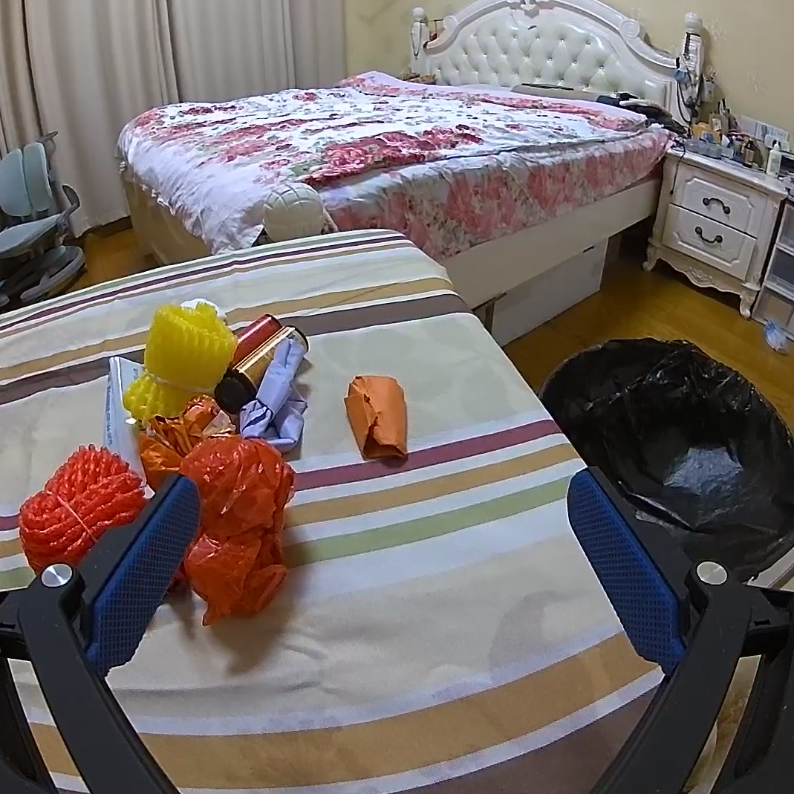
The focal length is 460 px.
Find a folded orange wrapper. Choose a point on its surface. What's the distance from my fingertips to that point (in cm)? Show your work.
Where the fingertips would meet: at (381, 471), depth ≈ 13.1 cm
Folded orange wrapper: at (376, 417), depth ≈ 23.5 cm
Forward = object depth - fingertip depth = 23.5 - 13.1 = 10.4 cm
Right of the fingertips ≈ -0.2 cm
Down from the fingertips ≈ -0.1 cm
Straight-line distance = √(forward² + right² + down²) = √(10.4² + (-0.2)² + (-0.1)²) = 10.4 cm
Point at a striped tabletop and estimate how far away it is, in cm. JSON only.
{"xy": [451, 566], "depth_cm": 18.0}
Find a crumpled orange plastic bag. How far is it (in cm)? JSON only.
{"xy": [239, 521], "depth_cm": 15.1}
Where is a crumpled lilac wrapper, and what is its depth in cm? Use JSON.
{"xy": [276, 410], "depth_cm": 24.0}
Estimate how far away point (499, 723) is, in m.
0.121
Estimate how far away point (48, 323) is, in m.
0.374
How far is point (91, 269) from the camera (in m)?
2.029
